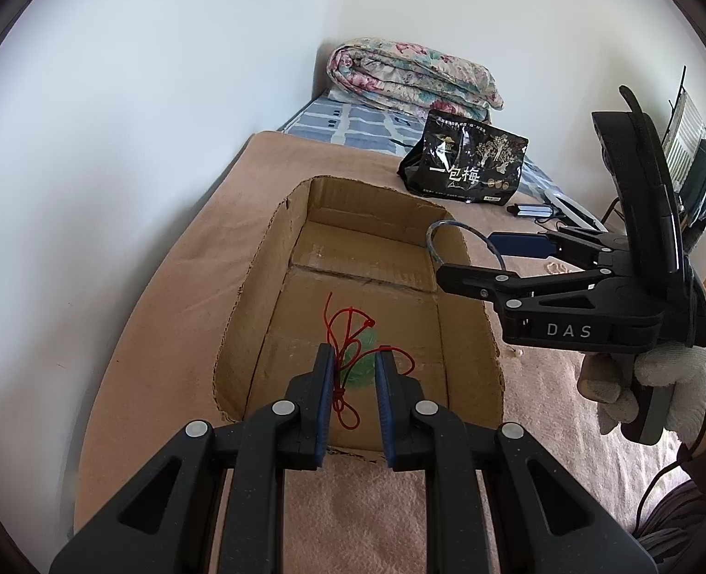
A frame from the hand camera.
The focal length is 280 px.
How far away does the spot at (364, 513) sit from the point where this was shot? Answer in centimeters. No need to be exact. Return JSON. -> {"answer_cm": 15}
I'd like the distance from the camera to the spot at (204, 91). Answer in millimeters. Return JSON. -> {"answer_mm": 266}
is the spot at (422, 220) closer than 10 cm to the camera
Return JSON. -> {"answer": false}
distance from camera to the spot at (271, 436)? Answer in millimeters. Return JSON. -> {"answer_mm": 66}
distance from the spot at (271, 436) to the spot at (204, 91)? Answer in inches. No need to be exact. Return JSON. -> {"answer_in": 15}
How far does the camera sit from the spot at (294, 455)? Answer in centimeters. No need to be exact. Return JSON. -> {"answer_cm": 7}
